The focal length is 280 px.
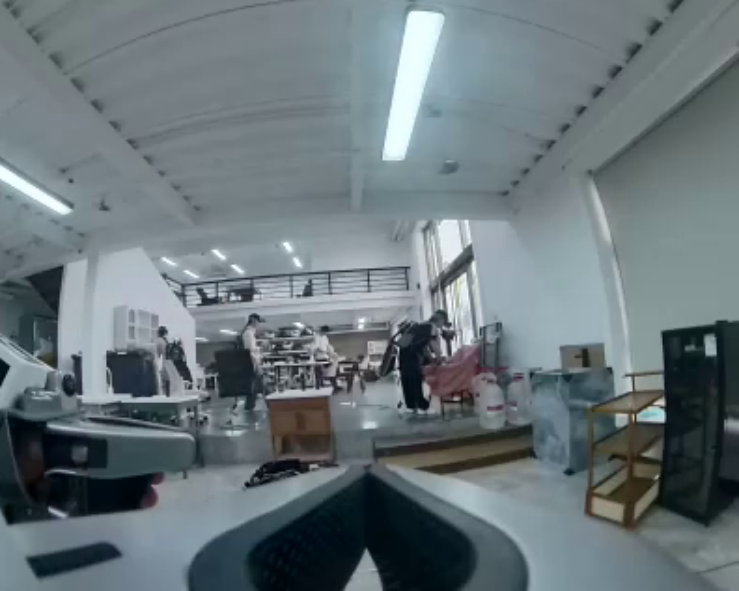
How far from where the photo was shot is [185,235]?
2.938m

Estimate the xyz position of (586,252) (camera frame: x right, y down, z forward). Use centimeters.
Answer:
(192.2, -42.9, 215.7)

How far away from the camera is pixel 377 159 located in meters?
2.542

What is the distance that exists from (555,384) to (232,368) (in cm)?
340.4

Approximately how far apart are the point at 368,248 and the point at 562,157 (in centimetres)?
374.0

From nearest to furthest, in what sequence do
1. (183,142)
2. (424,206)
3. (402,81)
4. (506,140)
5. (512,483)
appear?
(402,81) → (512,483) → (183,142) → (506,140) → (424,206)

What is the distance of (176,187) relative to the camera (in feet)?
7.995

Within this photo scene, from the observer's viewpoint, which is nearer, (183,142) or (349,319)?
(183,142)

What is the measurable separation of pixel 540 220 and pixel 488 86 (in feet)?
5.201

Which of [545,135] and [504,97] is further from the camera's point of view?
[545,135]

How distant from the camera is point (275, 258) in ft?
17.278

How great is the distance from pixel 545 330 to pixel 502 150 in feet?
6.208

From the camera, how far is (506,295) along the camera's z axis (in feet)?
11.458

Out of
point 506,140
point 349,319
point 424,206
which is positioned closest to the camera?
point 506,140

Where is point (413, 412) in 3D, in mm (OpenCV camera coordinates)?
(558, 1474, 3325)

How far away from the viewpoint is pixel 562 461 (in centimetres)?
169.7

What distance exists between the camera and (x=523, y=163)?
103.15 inches

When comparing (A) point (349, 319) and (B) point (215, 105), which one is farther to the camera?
(A) point (349, 319)

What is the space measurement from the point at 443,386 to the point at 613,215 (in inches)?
97.56

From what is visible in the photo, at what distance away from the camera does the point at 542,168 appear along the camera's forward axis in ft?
8.277

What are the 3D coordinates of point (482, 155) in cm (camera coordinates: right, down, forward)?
(107.7, -137.4, 253.3)

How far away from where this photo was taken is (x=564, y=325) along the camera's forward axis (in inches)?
96.09

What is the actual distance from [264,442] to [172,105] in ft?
10.168
